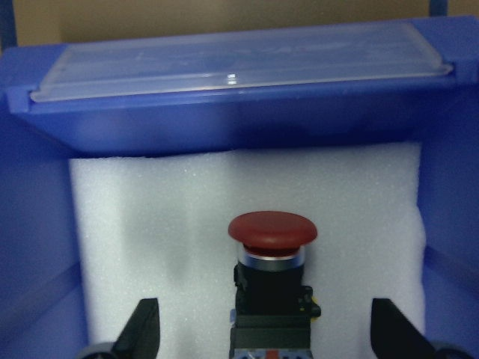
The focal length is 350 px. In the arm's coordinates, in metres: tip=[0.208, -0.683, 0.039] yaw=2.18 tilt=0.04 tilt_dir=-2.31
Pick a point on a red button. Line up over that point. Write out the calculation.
Red button: pixel (273, 233)
Spot straight below the gripper: (268, 305)
Offset right in the picture ~ 0.001 m
Offset up in the picture ~ 0.037 m
Picture right, in the arm's axes = (cos(yaw), sin(yaw)) = (cos(2.18), sin(2.18)) = (-0.572, 0.820)
Picture up, in the arm's axes = (-sin(yaw), cos(yaw)) = (-0.820, -0.572)
Move = offset right * picture right + offset up * picture up = 0.001 * (-0.572, 0.820) + 0.037 * (-0.820, -0.572) = (-0.031, -0.020) m
Goal = tip + move = (0.208, -0.683) + (-0.031, -0.020) = (0.177, -0.703) m
Distance to move = sqrt((-0.031)**2 + (-0.020)**2) = 0.037 m
Lined up already (within 0.02 m)? 0.037 >= 0.02, so no
